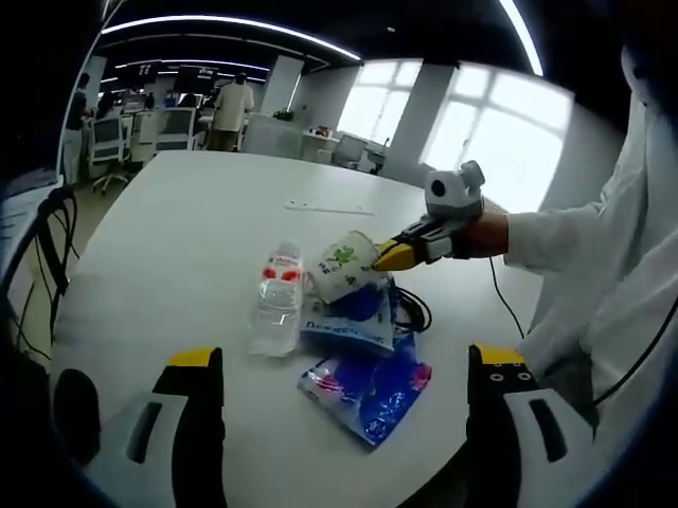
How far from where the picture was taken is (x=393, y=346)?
0.237m

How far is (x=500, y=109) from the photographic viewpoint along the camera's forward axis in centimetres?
177.2

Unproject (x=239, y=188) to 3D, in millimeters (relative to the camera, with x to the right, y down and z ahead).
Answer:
(-289, -171, 544)

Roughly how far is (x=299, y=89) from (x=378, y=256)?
7556mm

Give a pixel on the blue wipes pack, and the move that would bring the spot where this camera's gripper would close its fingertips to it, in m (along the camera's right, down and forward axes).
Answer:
[355, 318], offset (0.014, 0.031, 0.140)

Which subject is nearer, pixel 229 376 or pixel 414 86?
pixel 229 376

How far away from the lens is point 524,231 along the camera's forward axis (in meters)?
0.247

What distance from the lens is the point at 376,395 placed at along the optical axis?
0.195m

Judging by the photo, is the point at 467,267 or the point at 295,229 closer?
the point at 295,229

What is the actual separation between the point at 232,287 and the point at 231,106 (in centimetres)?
265.7

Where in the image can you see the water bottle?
(278,302)

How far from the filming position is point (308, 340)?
0.804 ft

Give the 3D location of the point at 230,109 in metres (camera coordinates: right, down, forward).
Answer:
(-1.335, -1.643, 1.942)

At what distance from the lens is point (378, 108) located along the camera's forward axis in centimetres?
339.4

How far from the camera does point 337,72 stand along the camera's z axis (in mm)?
4182

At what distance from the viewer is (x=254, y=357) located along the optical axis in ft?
0.660

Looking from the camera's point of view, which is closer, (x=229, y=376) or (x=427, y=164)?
(x=229, y=376)

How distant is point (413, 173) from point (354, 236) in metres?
2.996

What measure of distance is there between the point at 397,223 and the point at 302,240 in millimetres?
376
